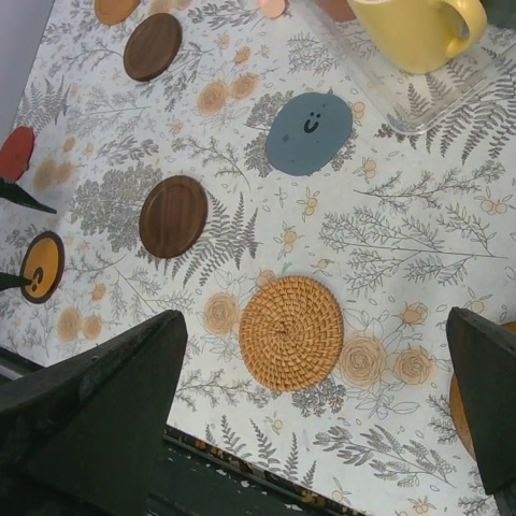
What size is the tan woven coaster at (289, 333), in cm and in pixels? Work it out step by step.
Real size ≈ 9.6 cm
Opposite edges: (290, 276), (290, 390)
Size in pixels = 390 - 276 = 114 px
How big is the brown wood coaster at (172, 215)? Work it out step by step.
Real size ≈ 8.8 cm
Opposite edges: (173, 177), (173, 257)
Size in pixels = 257 - 177 = 80 px
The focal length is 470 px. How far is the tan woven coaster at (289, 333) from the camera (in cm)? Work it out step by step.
Depth = focal length * real size / size in pixels = 470 * 9.6 / 114 = 39.6 cm
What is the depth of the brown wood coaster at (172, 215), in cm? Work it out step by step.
Depth = focal length * real size / size in pixels = 470 * 8.8 / 80 = 51.7 cm
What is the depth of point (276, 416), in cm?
39.0
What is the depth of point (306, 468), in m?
0.369
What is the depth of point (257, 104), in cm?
47.3
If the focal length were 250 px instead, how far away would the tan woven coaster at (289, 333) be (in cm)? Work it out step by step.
Depth = focal length * real size / size in pixels = 250 * 9.6 / 114 = 21.1 cm
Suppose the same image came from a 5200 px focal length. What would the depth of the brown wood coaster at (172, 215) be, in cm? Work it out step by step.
Depth = focal length * real size / size in pixels = 5200 * 8.8 / 80 = 572.0 cm
